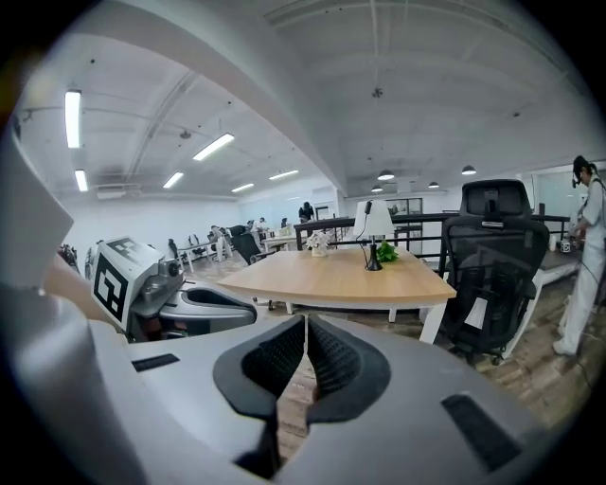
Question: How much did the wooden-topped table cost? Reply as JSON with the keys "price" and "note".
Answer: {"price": null, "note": "The photo doesn't show what the table cost, so I can't tell."}

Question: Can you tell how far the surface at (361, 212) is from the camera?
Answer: About 73.4 centimeters.

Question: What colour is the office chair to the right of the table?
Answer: The office chair is black.

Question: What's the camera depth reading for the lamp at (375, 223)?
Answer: About 67.1 centimeters.

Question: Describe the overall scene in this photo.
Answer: This is a wide fisheye view of a bright, open office-like room with white walls, a white ceiling and long ceiling lights. A wooden-topped table holding a few small items stands in the middle, with a dark office chair beside it and a person standing at the far right. Gripper jaws fill the foreground, and more desks and people can be seen in the background.

